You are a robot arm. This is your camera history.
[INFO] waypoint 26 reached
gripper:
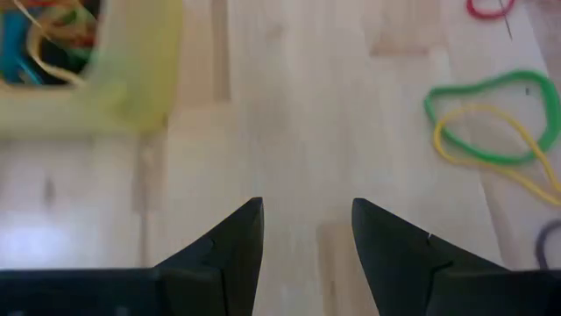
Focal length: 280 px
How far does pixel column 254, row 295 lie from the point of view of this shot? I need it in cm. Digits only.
8.9
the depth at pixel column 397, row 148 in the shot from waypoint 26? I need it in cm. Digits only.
15.4
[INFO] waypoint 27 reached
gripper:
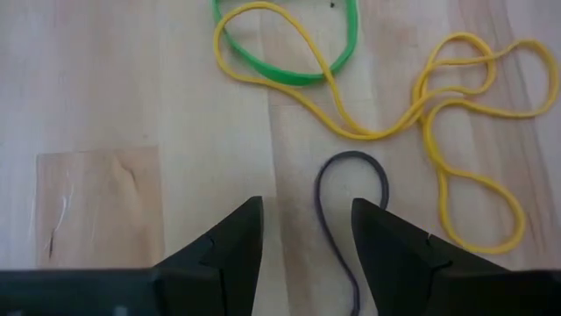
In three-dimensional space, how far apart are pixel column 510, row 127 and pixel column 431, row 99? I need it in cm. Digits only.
4.0
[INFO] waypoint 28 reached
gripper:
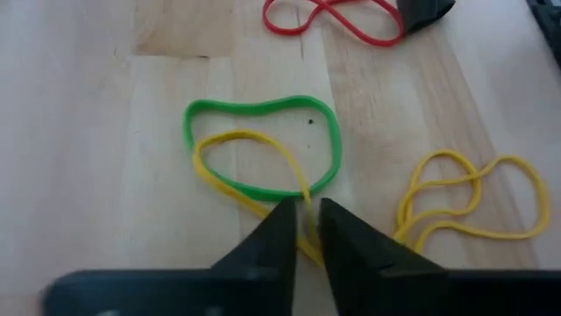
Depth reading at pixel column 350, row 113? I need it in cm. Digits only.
12.9
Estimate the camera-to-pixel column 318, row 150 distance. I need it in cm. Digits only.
12.1
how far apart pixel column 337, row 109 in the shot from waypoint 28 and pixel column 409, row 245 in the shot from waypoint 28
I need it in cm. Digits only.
6.5
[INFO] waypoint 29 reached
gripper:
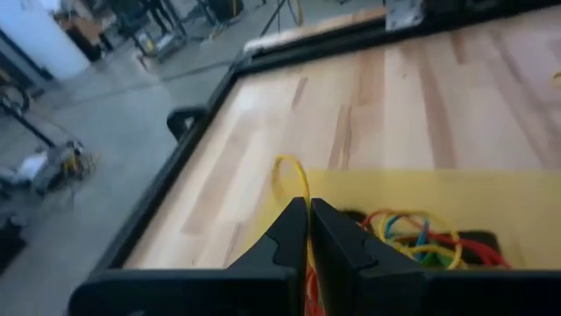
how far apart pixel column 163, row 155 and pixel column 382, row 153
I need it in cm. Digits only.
209.2
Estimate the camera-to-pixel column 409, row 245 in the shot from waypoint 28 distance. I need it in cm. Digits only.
11.2
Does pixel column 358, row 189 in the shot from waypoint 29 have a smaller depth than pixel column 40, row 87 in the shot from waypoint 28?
no
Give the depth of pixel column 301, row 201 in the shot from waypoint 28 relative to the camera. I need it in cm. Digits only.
11.2
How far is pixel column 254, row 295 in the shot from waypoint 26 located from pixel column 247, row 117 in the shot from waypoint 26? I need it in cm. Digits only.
11.0
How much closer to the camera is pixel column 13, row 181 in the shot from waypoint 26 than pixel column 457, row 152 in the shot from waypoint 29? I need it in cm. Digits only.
7.0
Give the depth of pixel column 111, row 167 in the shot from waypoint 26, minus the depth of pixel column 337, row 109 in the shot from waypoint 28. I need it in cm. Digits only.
5.2
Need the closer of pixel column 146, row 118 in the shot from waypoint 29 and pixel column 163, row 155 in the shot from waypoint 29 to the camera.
pixel column 163, row 155 in the shot from waypoint 29
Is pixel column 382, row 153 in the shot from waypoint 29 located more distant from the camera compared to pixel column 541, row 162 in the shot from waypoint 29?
yes
